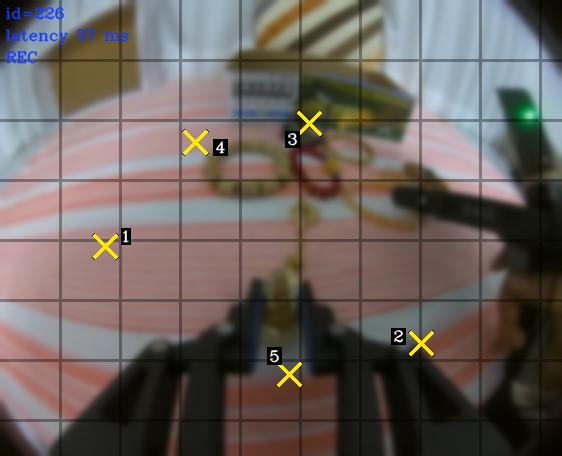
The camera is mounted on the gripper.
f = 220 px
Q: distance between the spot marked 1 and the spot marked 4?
15.5 cm
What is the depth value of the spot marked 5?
9.3 cm
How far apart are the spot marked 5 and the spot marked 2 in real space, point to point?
8.7 cm
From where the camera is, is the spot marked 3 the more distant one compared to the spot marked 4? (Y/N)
Y
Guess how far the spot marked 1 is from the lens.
12.7 cm
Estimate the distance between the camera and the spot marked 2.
10.4 cm
